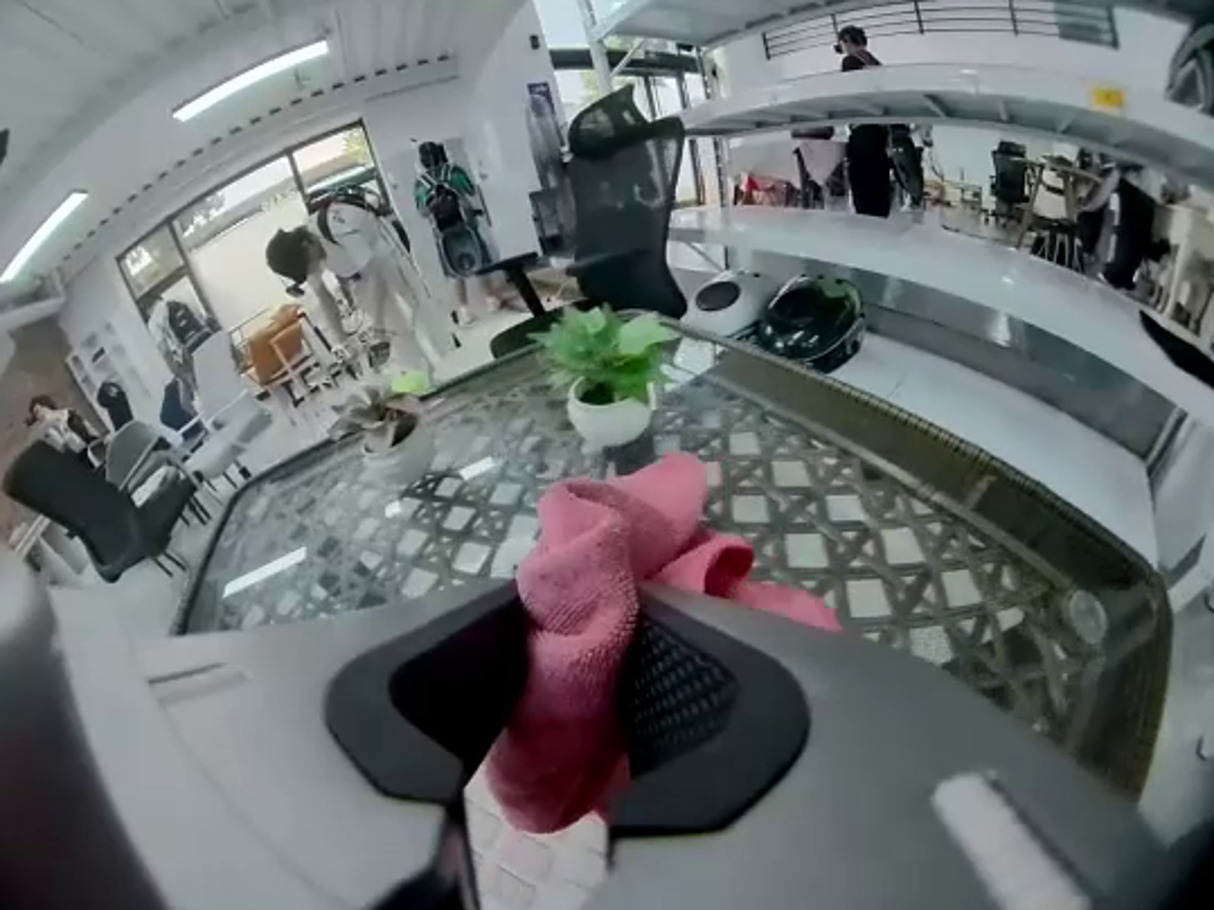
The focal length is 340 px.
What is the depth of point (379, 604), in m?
0.195
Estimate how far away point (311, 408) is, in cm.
255.9
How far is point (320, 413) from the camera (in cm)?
240.8
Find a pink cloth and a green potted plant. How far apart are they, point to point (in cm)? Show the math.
Pink cloth: pixel (584, 629), depth ≈ 7.5 cm
Green potted plant: pixel (600, 354), depth ≈ 20.9 cm
Gap across the image ≈ 9.2 cm
Depth gap = 20.9 - 7.5 = 13.4 cm
Distance = √(gap across the image² + depth gap²) = √(9.2² + 13.4²) = 16.3 cm
